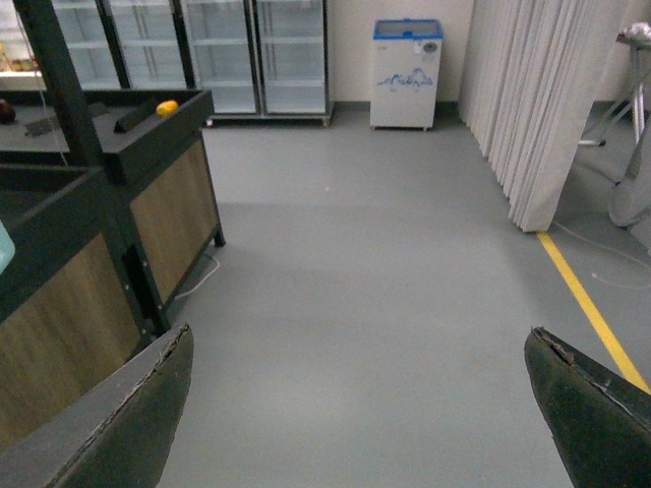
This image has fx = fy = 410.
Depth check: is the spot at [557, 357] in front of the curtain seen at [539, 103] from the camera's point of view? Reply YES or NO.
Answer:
YES
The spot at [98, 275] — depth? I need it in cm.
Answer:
100.8 centimeters
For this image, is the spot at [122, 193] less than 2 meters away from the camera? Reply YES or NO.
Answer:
YES
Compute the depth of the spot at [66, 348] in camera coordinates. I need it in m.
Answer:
0.906 meters
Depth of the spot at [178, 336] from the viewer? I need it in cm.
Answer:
9.2 centimeters
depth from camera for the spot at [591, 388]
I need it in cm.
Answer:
7.8 centimeters
